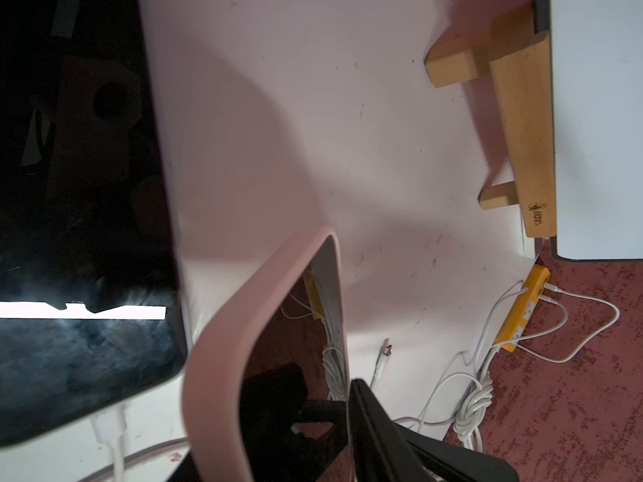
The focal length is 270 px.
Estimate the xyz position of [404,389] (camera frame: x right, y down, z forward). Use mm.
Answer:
(98, 167, 336)

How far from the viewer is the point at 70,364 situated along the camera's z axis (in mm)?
92

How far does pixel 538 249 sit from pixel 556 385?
23.8 cm

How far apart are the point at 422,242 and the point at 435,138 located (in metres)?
0.080

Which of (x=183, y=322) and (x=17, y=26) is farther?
(x=183, y=322)

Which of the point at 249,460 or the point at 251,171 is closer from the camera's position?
the point at 249,460

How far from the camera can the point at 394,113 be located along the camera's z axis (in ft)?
0.546

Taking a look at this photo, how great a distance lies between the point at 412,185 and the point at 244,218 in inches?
5.12

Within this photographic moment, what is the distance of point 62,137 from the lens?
0.234ft

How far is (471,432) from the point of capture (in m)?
0.523

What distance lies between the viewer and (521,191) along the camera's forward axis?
0.208 m

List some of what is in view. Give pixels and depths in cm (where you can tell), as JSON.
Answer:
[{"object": "charging cable", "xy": [380, 366]}, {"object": "wooden stand", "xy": [517, 125], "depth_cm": 16.0}, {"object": "white lead", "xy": [109, 420], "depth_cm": 11.5}]

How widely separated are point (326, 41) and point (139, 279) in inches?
4.90

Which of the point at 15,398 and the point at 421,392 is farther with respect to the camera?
the point at 421,392

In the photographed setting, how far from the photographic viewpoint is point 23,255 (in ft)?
0.243

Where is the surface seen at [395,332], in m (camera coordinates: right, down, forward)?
(0.069, 0.082, 0.267)

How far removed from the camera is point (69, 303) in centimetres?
8.5

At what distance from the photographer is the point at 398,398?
0.332 metres
